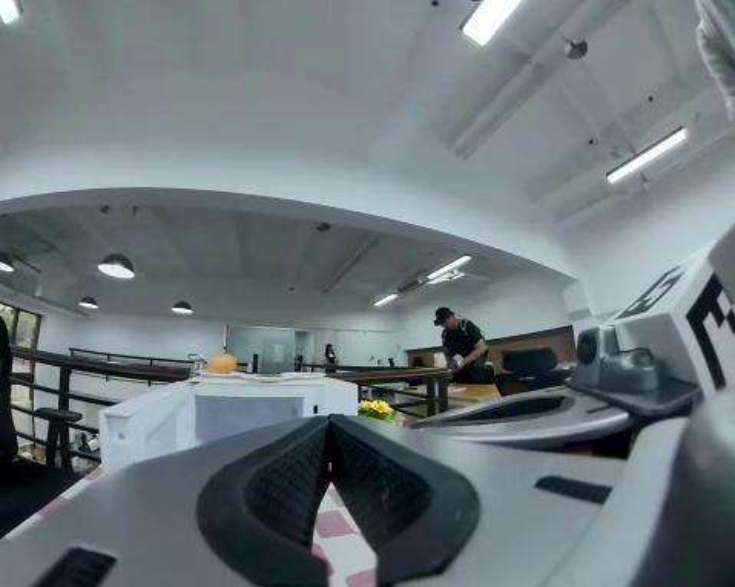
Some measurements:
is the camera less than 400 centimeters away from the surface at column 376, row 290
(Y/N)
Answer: N.
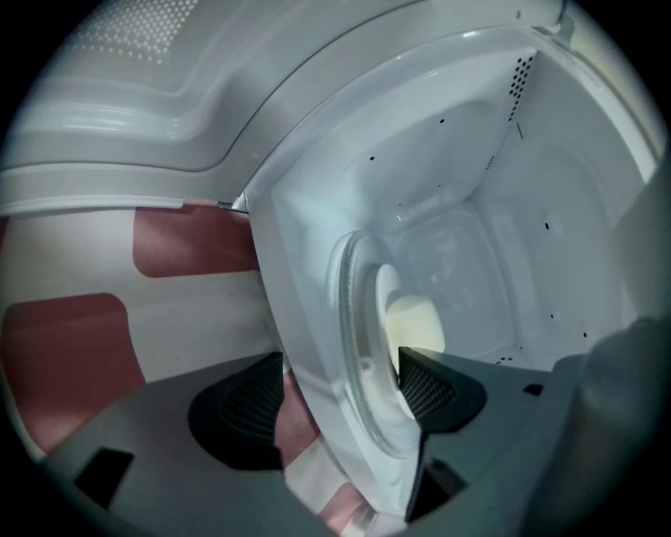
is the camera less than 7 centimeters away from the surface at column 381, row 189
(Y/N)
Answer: N.
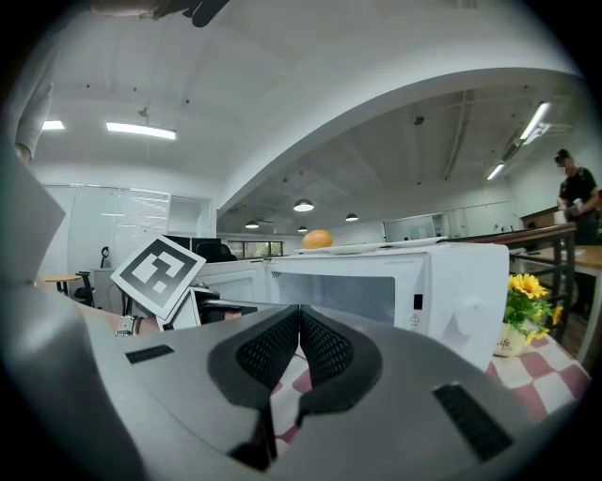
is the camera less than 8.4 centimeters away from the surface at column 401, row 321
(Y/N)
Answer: N.
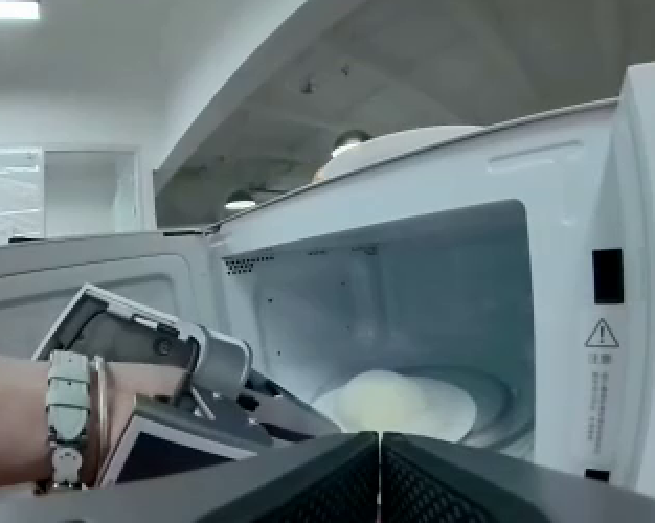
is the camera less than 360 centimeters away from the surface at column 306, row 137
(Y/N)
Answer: N.
